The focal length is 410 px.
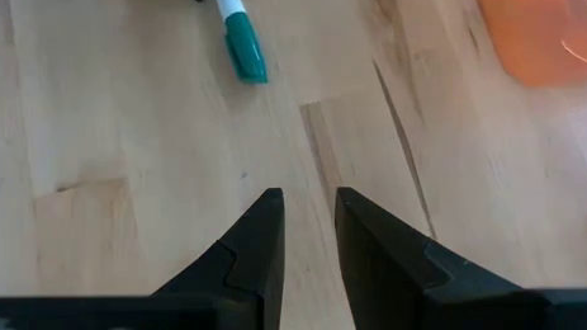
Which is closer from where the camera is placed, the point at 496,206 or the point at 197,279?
the point at 197,279

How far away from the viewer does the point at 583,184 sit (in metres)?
0.207

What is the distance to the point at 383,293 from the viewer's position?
0.077 metres

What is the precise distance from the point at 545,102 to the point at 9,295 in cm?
27.2

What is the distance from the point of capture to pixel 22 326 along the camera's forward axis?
35mm

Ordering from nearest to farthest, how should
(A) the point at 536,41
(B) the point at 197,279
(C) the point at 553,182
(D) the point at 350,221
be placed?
(B) the point at 197,279, (D) the point at 350,221, (A) the point at 536,41, (C) the point at 553,182

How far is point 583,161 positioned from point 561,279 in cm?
5.9

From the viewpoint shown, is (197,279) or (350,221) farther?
(350,221)

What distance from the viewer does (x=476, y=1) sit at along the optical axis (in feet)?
0.726

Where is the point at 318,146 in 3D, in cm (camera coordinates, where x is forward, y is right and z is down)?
(20.0, 1.2, -0.9)

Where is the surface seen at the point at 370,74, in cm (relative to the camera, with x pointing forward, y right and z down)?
(20.9, 3.9, -4.6)

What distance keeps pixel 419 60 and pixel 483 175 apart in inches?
2.59

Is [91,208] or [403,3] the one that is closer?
[91,208]

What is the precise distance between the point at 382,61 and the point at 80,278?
177mm

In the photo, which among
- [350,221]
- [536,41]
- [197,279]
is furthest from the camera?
[536,41]

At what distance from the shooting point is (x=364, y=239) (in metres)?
0.085

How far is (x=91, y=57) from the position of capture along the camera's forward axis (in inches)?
7.87

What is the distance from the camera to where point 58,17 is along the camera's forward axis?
20.2 cm

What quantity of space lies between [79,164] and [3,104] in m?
0.050

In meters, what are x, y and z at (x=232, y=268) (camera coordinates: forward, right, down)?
(0.065, -0.010, 0.016)

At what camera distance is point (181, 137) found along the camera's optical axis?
0.643ft

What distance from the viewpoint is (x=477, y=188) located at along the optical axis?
20.2cm

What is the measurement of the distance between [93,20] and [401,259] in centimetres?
20.1
